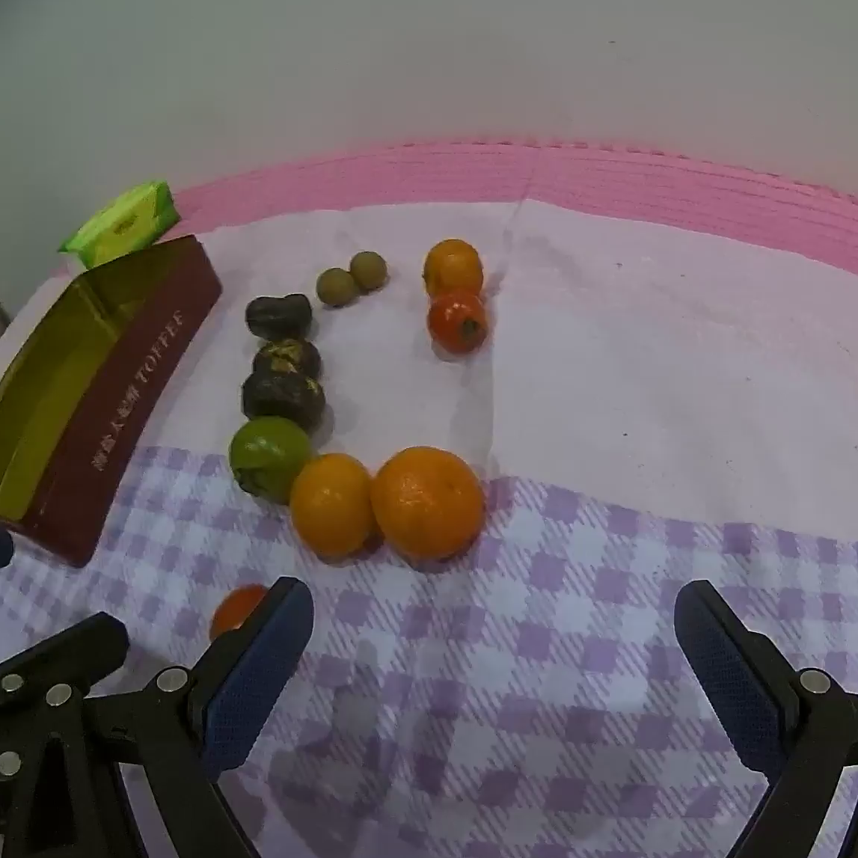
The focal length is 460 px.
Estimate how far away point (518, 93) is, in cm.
35.7
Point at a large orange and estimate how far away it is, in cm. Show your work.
Pixel: (429, 504)
Edges: (419, 446), (437, 560)
Apparent span = sqrt((437 - 419)^2 + (560 - 446)^2) = 115 px
Real span: about 4.1 cm
Depth = focal length * real span / apparent span = 460 * 4.1 / 115 = 16.4 cm
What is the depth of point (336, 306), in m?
0.266
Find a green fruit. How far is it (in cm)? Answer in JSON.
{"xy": [267, 453], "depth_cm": 17.2}
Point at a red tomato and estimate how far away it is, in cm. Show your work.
Pixel: (458, 325)
Edges: (457, 291), (457, 353)
Apparent span = 353 - 291 = 62 px
Real span: about 3.1 cm
Depth = focal length * real span / apparent span = 460 * 3.1 / 62 = 23.0 cm
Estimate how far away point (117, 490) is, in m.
0.200
